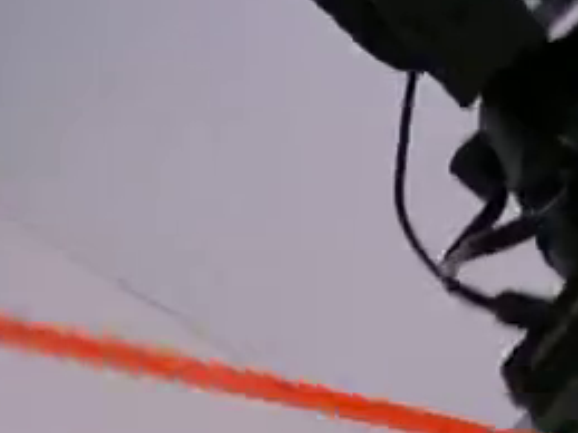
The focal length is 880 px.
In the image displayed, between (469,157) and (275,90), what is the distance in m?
0.544

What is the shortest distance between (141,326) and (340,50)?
33.5cm

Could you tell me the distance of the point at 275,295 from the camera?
3.038ft

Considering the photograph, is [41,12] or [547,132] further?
[41,12]

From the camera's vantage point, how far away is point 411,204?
88.1 centimetres

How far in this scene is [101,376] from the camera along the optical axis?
31.00 inches

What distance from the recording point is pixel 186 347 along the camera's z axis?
0.914 m

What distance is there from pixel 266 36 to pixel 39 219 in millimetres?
299

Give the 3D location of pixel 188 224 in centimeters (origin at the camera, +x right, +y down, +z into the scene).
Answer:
(-10.0, 1.0, 90.6)

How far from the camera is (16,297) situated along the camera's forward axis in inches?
31.94

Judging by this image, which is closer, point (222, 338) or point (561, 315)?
point (561, 315)

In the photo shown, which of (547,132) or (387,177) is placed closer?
(547,132)

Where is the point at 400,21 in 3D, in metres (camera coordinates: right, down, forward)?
(0.034, -0.058, 0.274)

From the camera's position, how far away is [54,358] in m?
0.771

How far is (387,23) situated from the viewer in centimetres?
27.5

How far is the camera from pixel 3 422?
67.0 cm

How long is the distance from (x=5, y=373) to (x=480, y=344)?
1.594ft
